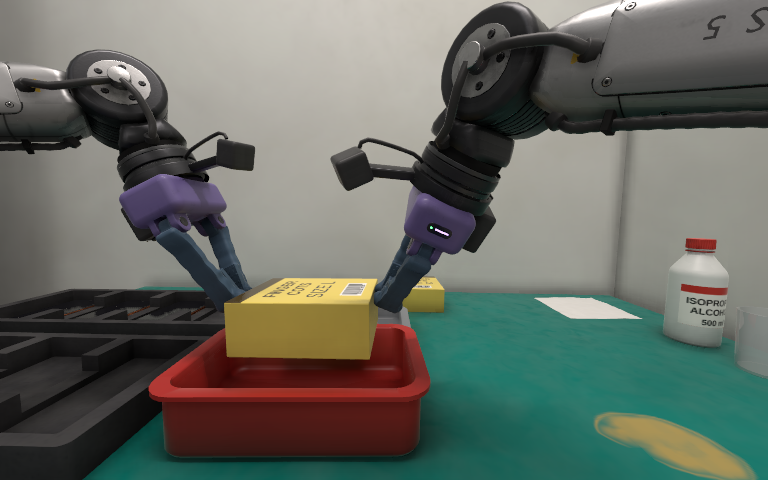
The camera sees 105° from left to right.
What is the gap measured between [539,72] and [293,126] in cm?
71.5

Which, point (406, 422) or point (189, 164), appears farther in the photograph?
point (189, 164)

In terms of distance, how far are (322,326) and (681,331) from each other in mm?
588

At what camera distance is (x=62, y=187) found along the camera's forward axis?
790mm

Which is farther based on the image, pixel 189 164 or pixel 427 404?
pixel 427 404

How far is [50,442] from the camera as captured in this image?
212mm

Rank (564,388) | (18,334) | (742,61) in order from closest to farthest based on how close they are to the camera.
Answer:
(742,61), (564,388), (18,334)

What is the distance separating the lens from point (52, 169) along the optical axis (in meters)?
0.786

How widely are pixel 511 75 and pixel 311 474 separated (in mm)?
310

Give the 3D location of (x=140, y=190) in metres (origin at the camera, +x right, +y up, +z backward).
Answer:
(-0.205, 0.042, -0.247)

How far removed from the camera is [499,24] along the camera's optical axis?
0.170 m

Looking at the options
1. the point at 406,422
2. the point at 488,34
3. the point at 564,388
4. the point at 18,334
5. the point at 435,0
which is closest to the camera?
the point at 488,34

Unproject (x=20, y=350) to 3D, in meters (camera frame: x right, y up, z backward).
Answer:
(-0.438, -0.133, -0.354)

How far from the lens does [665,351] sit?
17.77 inches

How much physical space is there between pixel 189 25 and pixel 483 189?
93.4 cm

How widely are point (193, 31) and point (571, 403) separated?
3.548 feet

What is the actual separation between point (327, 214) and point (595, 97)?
688mm

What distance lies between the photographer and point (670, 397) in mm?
335

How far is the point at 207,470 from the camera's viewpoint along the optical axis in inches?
9.09

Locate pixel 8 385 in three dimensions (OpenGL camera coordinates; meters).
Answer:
(-0.415, -0.161, -0.325)

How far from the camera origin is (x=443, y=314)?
23.81 inches

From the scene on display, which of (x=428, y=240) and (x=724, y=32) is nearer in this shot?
(x=724, y=32)

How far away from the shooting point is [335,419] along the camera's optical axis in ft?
0.784
